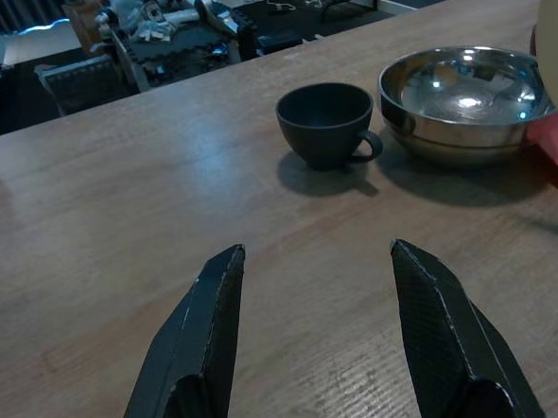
**Question:** The point at x=140, y=29 — depth (cm)?
**Answer:** 150.1 cm

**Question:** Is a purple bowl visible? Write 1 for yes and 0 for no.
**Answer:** 0

